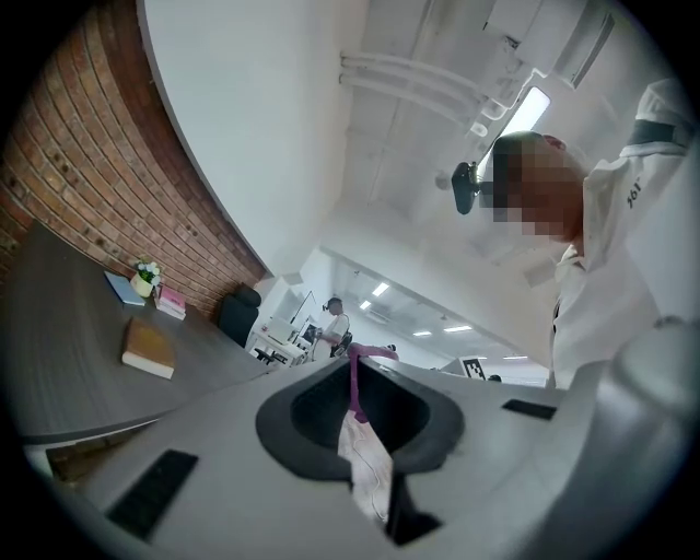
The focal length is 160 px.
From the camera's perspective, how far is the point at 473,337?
13.181 feet

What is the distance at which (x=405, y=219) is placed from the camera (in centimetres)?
255.3

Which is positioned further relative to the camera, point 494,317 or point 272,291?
point 494,317

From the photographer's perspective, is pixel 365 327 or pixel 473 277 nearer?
pixel 473 277

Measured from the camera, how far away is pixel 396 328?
562.4cm

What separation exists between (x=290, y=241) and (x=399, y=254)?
1483mm

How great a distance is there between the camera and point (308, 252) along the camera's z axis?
2042 mm

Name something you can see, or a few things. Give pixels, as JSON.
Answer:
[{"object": "book", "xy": [148, 347]}]

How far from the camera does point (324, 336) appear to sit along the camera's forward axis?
6.241 feet

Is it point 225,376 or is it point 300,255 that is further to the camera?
point 300,255

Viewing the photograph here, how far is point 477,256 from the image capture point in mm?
2542

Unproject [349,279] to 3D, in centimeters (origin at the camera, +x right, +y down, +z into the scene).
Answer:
(-11.7, 7.9, 489.8)

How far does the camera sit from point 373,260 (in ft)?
7.305

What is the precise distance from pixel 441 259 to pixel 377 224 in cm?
113.1

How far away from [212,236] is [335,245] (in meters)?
1.495

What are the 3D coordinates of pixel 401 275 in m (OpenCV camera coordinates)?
(0.666, -0.024, 2.217)

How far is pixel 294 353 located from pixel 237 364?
1224mm

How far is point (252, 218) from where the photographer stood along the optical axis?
108.0 centimetres
